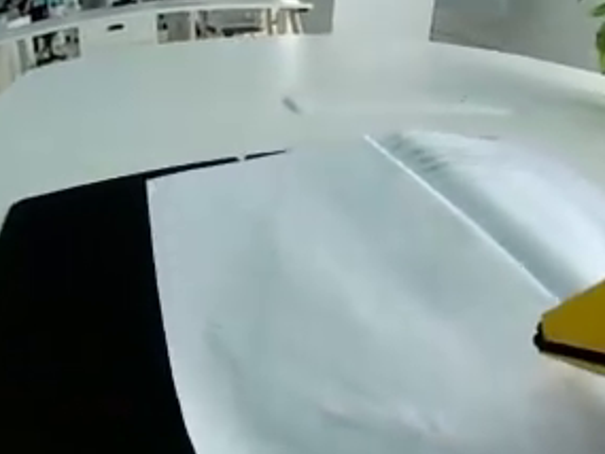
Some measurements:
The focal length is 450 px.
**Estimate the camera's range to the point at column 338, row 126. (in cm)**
Approx. 42.8cm.

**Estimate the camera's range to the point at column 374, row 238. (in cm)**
Approx. 24.9cm.

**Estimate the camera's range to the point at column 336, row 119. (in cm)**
Approx. 44.5cm.

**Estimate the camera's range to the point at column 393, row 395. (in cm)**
Approx. 16.0cm.

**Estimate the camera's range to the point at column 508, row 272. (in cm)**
Approx. 22.0cm.

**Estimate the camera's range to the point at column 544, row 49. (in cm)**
Approx. 256.9cm.

